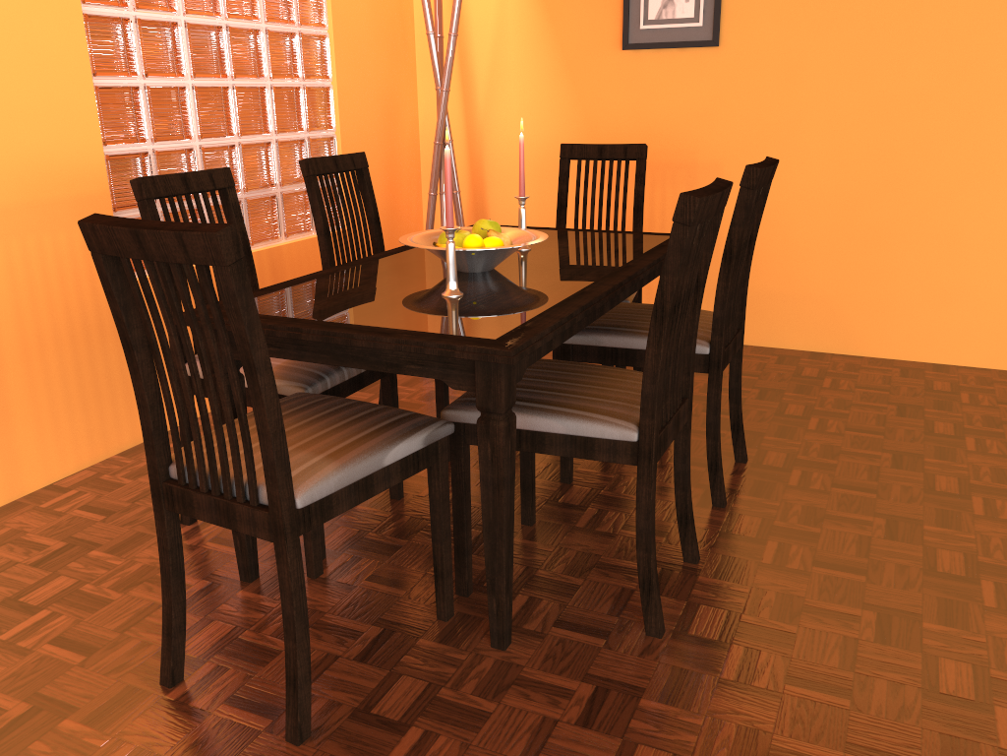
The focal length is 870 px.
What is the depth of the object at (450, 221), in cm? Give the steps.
Edge pixels: (451, 149), (450, 299)
Physical size: about 28.8 cm
Size in the image = sqrt((451 - 450)^2 + (299 - 149)^2) = 150 px
Distance = focal length * physical size / size in the image = 870 * 28.8 / 150 = 167.0 cm
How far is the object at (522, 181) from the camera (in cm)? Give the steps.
Edge pixels: (521, 118), (521, 230)
Physical size: about 28.1 cm
Size in the image = 230 - 118 = 112 px
Distance = focal length * physical size / size in the image = 870 * 28.1 / 112 = 218.3 cm
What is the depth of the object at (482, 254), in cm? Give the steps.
Edge pixels: (399, 239), (547, 238)
Physical size: about 33.5 cm
Size in the image = sqrt((547 - 399)^2 + (239 - 238)^2) = 148 px
Distance = focal length * physical size / size in the image = 870 * 33.5 / 148 = 196.9 cm
